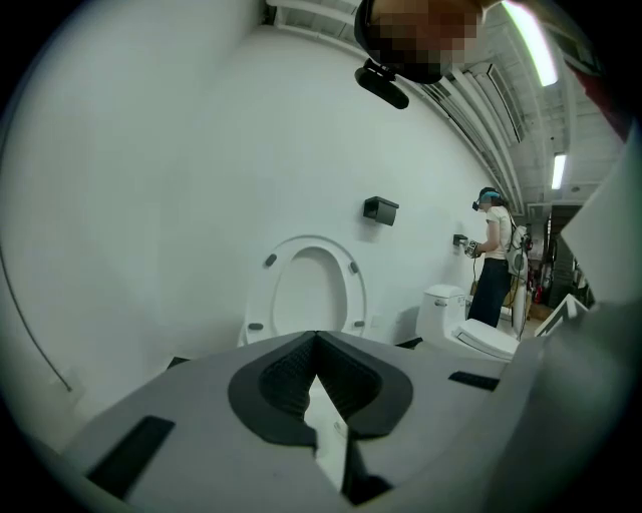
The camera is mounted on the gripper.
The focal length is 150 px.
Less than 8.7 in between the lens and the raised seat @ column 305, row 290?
nope

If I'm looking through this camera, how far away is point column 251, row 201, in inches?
25.1 in

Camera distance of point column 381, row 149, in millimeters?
836 mm

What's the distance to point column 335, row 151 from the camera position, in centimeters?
74.0 cm

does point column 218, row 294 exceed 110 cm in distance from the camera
nope

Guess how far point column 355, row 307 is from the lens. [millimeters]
454 mm

